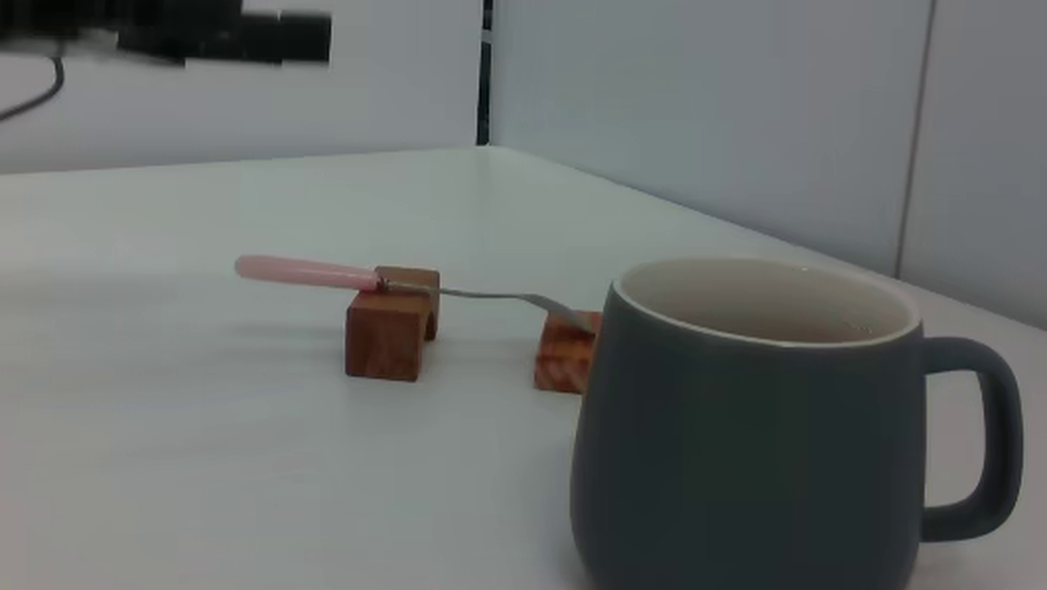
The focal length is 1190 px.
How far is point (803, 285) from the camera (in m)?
0.342
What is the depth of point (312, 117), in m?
0.891
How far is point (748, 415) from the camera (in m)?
0.281
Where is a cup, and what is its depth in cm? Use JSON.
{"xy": [752, 519], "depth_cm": 28.5}
